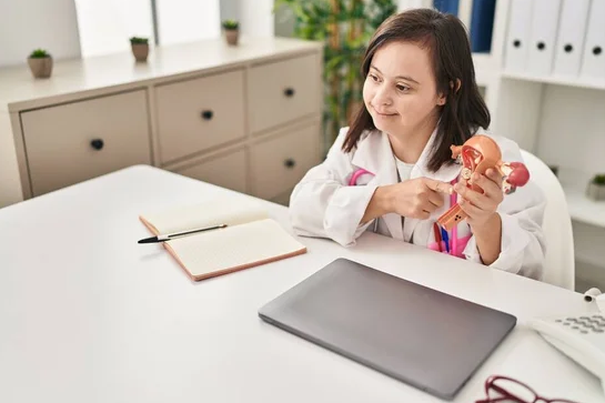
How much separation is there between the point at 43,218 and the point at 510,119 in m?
1.63

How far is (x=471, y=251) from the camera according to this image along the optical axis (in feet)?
3.59

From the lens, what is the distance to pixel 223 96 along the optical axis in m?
2.01

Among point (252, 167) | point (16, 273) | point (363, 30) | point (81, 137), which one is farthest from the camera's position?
point (363, 30)

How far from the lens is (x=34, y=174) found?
154 centimetres

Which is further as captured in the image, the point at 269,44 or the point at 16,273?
the point at 269,44

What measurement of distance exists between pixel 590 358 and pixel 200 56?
1691 mm

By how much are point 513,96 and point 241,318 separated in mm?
1620

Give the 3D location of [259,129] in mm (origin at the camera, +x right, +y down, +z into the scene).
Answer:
(-154, -257, 2205)

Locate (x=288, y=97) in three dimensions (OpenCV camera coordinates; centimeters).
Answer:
(-5, -38, 227)

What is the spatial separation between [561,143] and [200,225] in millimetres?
1668

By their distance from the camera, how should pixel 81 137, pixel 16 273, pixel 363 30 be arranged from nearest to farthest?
1. pixel 16 273
2. pixel 81 137
3. pixel 363 30

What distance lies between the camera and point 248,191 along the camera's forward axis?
2.23m

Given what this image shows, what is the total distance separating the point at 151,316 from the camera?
2.96 ft

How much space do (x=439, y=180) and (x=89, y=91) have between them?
98 cm

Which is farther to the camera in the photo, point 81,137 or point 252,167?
point 252,167

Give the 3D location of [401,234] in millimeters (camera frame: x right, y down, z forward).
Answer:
(192, 65, 1204)

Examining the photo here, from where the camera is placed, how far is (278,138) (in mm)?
2300

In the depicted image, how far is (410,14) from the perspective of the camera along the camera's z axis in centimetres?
106

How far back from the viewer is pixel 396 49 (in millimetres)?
1036

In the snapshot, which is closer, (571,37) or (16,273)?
(16,273)

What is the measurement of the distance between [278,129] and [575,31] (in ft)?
3.40

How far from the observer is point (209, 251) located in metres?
1.09
